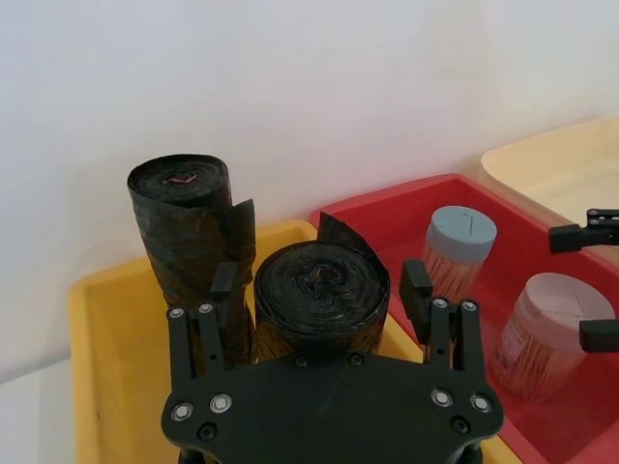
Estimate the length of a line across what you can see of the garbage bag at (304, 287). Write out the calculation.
Actual span ~ 5.2 cm
Opposite edges: (254, 287), (389, 287)
Span in pixels = 389 - 254 = 135 px
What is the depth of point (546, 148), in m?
0.484
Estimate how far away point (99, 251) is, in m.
0.267
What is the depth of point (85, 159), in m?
0.231
